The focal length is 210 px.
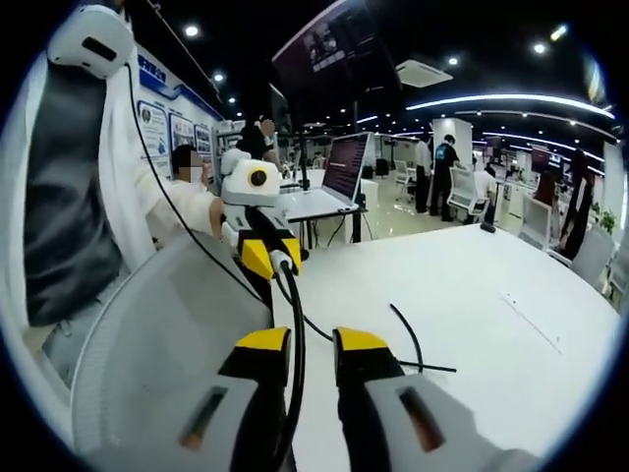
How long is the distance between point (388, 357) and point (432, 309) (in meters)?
0.413

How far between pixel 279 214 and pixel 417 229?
9.808 feet

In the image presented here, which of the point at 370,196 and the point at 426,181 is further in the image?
the point at 426,181

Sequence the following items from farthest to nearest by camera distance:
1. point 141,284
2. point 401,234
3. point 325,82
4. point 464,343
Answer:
point 401,234
point 325,82
point 464,343
point 141,284

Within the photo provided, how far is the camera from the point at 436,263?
1.883 ft

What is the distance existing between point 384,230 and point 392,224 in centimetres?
30.3

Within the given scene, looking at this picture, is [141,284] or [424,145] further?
[424,145]

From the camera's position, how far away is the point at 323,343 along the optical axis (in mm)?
343

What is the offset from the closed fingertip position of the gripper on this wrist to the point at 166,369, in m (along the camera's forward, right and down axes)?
(0.018, -0.162, 0.079)

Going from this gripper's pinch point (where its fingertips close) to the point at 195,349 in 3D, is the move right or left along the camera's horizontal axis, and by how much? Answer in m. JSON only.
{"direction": "left", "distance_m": 0.157}

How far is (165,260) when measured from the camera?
0.753 feet

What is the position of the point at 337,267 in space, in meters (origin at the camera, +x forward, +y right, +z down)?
(0.592, 0.066, 0.089)

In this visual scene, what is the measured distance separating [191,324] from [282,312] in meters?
0.229

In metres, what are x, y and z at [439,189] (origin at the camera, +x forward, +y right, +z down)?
(3.076, 2.181, -0.832)

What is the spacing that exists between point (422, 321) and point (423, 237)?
0.481 metres

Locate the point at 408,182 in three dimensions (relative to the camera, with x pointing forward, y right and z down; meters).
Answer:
(4.027, 2.011, -1.174)

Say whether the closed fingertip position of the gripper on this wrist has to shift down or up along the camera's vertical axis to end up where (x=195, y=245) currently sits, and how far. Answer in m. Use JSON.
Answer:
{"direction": "up", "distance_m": 0.048}

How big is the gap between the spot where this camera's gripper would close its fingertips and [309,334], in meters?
0.270

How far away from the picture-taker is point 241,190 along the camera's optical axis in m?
0.252

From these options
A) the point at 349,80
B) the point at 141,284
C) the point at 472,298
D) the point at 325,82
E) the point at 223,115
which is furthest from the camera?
the point at 223,115

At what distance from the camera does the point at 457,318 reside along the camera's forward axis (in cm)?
35.1

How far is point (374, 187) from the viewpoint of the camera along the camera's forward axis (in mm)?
2053

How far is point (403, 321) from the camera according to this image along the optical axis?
375 millimetres

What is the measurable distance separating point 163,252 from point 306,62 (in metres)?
0.774

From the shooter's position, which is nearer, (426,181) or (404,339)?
(404,339)

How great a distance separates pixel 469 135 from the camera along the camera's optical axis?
14.122 ft

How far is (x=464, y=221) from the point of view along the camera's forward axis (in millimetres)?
2709
